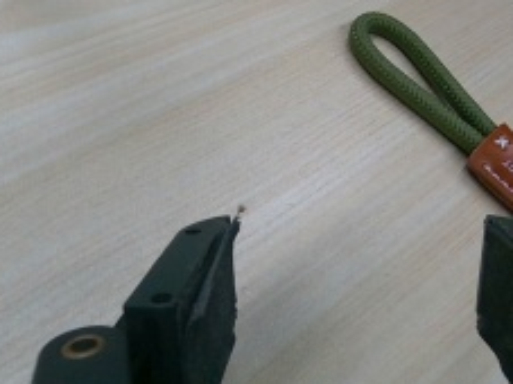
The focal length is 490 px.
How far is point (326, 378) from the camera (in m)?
0.133
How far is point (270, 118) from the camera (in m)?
0.166
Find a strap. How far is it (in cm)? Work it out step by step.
Location: (446, 107)
Opposite edges: (358, 19), (481, 142)
Span in the image = sqrt((481 - 358)^2 + (142 - 19)^2) = 174 px
Actual span ≈ 6.7 cm
Depth = focal length * actual span / span in the image = 490 * 6.7 / 174 = 18.9 cm
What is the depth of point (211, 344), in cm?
7.9
